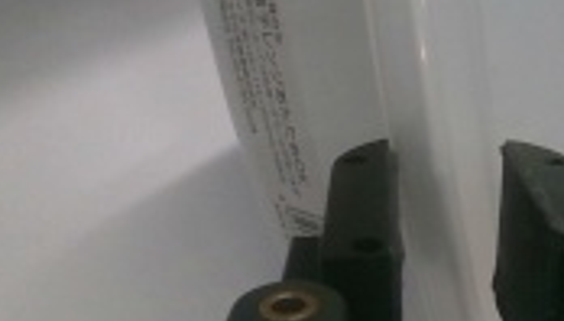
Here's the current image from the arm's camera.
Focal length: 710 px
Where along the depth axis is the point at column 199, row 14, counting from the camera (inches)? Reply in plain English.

From the viewpoint of this photo, the point at column 199, row 14 is 8.5 in away.

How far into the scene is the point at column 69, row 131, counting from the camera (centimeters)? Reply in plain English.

Looking through the camera, the point at column 69, row 131 is about 18.5 cm away.

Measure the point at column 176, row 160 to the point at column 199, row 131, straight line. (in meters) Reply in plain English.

The point at column 176, row 160 and the point at column 199, row 131 sit about 0.011 m from each other.

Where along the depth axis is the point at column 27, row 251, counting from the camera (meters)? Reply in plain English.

Along the camera's viewing axis, the point at column 27, row 251 is 0.166 m out.

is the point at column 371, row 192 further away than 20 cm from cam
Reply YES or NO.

NO.

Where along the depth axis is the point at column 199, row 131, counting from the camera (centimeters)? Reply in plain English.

From the lens, the point at column 199, row 131 is about 19.4 cm away.

